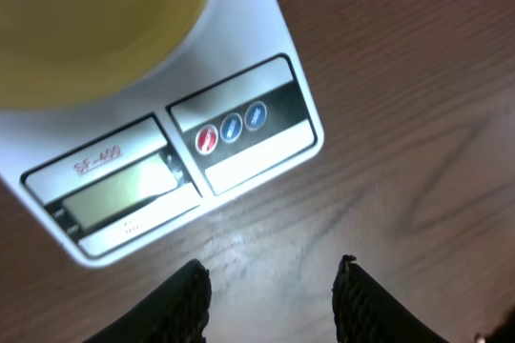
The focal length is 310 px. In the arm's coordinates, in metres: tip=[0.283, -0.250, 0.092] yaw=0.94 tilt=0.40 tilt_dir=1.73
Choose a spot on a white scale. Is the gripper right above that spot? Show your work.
White scale: at (25, 133)
Where the gripper would land: (230, 204)
Gap right in the picture ≈ -0.091 m
Gap up in the picture ≈ 0.042 m
Picture right, in the arm's axes = (cos(yaw), sin(yaw)) = (cos(0.94), sin(0.94)) = (0.590, 0.808)
Picture up, in the arm's axes = (-sin(yaw), cos(yaw)) = (-0.808, 0.590)
Move = gap right · picture right + gap up · picture up = -0.091 · (0.590, 0.808) + 0.042 · (-0.808, 0.590) = (-0.088, -0.049) m
Target = tip + move = (0.283, -0.250) + (-0.088, -0.049) = (0.195, -0.299) m
Distance to move = √((-0.088)² + (-0.049)²) = 0.101 m
Lined up (within 0.02 m)? 0.101 ≥ 0.02, so no
